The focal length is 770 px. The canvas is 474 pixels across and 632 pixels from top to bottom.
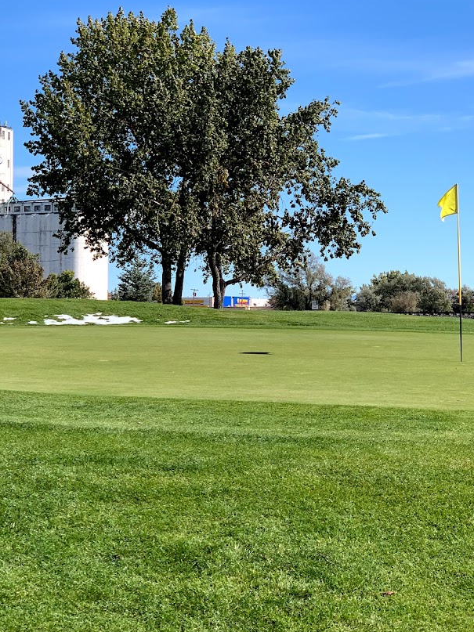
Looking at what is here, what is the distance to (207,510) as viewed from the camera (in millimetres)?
4994

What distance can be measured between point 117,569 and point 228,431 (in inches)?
113

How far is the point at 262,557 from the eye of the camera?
4341 mm

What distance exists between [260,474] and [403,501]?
1.05 m

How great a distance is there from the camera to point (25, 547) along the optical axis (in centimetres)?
449

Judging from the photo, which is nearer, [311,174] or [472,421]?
[472,421]

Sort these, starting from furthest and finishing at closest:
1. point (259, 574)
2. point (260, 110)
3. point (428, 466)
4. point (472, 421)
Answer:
point (260, 110) → point (472, 421) → point (428, 466) → point (259, 574)

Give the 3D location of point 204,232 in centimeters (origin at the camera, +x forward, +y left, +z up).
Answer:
(4327, 185, 471)

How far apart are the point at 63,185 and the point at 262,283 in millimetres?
14184

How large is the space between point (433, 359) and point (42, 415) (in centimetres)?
915

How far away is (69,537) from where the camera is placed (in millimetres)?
4594

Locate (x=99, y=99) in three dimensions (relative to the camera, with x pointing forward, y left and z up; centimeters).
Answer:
(4277, 765, 1206)

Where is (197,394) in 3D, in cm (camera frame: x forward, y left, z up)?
(919, 46, -92)

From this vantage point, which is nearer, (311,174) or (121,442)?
(121,442)

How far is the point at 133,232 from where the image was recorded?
43680 mm

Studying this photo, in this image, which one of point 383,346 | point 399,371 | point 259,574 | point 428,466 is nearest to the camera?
point 259,574

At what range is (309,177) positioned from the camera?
46.4 m

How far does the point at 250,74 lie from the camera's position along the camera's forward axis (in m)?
42.8

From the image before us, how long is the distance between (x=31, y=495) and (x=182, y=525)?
3.83 ft

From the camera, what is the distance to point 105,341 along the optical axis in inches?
730

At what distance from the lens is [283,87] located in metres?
44.2

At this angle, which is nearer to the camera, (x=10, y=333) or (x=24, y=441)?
(x=24, y=441)

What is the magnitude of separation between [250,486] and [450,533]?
140 centimetres
